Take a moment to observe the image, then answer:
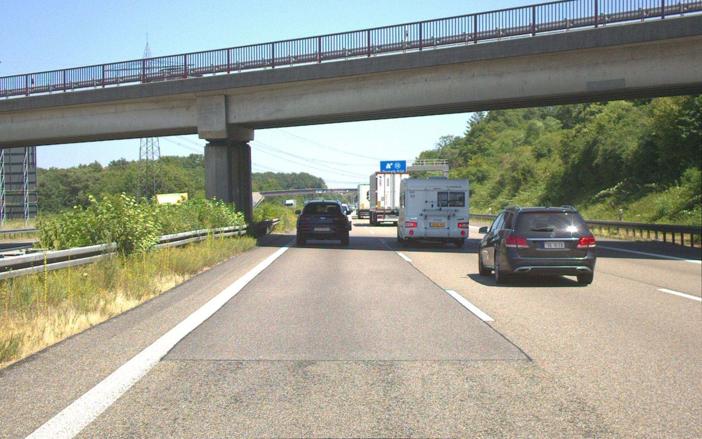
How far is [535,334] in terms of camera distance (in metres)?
14.8

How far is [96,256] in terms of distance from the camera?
2233cm

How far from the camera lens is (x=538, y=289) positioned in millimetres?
22435

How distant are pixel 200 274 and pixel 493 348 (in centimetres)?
1433

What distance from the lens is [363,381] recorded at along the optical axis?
1093 cm

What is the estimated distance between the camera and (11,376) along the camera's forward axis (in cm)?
1114

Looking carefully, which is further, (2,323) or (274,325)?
(274,325)

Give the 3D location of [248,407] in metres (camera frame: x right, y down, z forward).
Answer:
(-0.76, 1.44, 9.45)

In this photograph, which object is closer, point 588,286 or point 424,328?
point 424,328

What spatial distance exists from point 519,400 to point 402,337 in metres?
4.73

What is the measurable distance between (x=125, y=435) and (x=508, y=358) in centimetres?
509

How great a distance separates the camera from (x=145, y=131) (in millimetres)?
55162

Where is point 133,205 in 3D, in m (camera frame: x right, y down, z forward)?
(-4.42, -0.19, 25.68)

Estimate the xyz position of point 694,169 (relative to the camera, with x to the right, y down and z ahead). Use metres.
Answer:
(19.20, -2.53, 69.61)

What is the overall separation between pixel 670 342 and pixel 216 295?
9.13 meters

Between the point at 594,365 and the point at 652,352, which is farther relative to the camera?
the point at 652,352

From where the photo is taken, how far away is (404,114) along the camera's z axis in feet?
172

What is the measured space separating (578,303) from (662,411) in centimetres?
1012

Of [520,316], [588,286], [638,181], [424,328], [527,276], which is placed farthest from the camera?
[638,181]

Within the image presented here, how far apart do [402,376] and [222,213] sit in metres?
31.7

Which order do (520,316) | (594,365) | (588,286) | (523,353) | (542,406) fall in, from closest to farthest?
1. (542,406)
2. (594,365)
3. (523,353)
4. (520,316)
5. (588,286)

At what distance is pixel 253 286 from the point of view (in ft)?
76.3

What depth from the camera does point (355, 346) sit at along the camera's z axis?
13422mm
